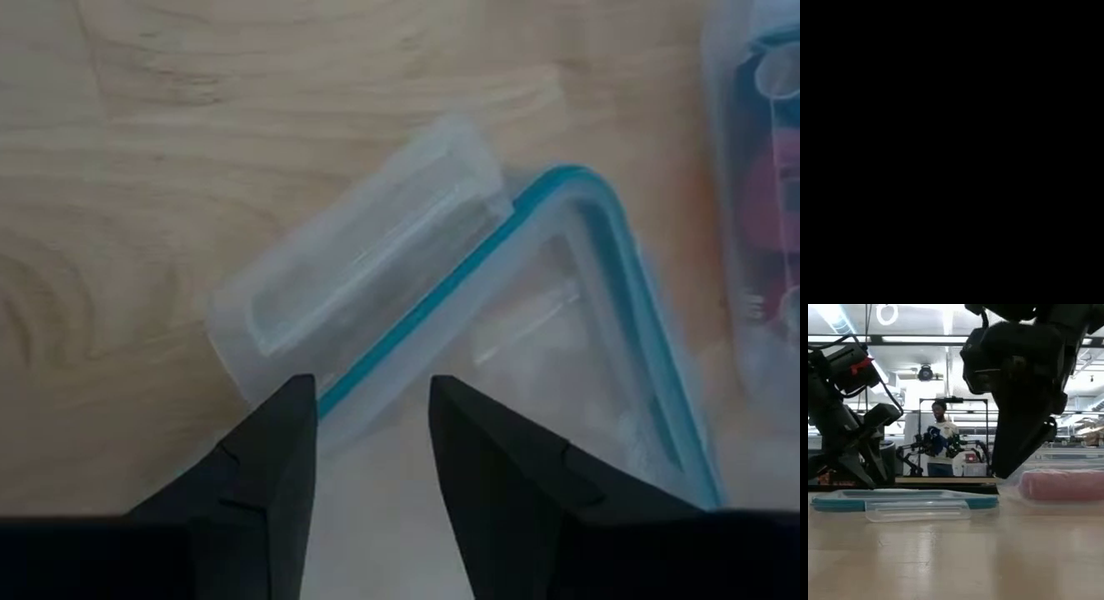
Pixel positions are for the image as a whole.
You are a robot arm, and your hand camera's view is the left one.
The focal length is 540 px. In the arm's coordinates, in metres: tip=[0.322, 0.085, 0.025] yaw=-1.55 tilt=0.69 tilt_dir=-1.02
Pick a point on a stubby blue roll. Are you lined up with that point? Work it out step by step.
Stubby blue roll: pixel (787, 69)
Spot straight below the gripper: (307, 383)
Gap right in the picture ≈ 0.202 m
Gap up in the picture ≈ 0.110 m
Picture right, in the arm's axes = (cos(yaw), sin(yaw)) = (cos(-1.55), sin(-1.55)) = (0.021, -1.000)
Picture up, in the arm's axes = (-sin(yaw), cos(yaw)) = (1.000, 0.021)
Move = gap right * picture right + gap up * picture up = 0.202 * (0.021, -1.000) + 0.110 * (1.000, 0.021) = (0.114, -0.200) m
Target = tip + move = (0.322, 0.085) + (0.114, -0.200) = (0.436, -0.115) m
Length of the move = sqrt(0.114^2 + (-0.200)^2) = 0.230 m
Lined up (within 0.02 m)? 0.230 >= 0.02, so no
